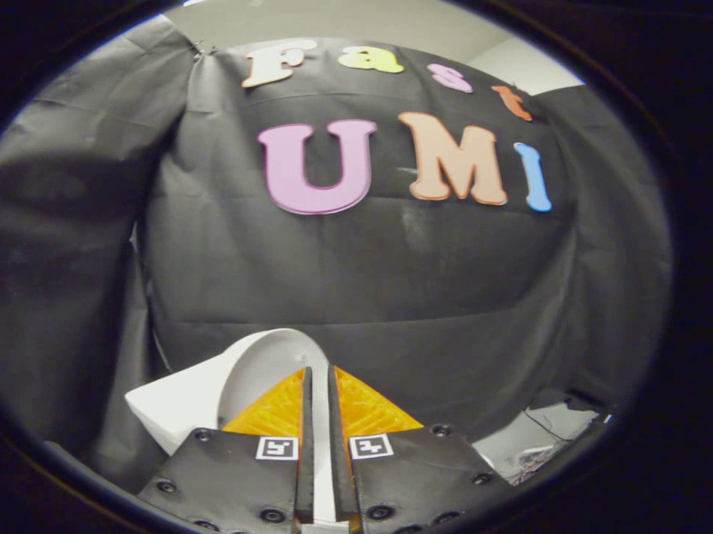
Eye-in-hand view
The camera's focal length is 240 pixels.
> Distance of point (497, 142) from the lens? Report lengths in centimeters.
59.6 centimeters or so.
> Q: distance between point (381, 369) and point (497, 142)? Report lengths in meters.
roughly 0.888 meters
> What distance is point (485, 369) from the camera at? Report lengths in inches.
The camera is 26.9 inches from point (485, 369).
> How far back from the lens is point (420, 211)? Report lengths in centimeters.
59.5 centimeters.
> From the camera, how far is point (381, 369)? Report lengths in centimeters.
Approximately 62.1 centimeters.
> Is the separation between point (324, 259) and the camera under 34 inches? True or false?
true
